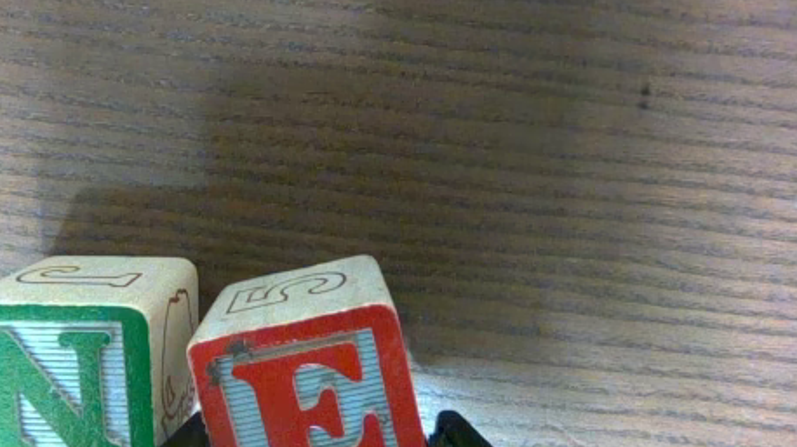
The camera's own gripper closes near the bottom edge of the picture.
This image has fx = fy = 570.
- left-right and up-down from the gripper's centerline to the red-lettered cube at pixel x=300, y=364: 0.1 inches left and 0.9 inches up.
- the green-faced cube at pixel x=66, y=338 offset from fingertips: 1.4 inches left, 1.0 inches up and 0.2 inches back.
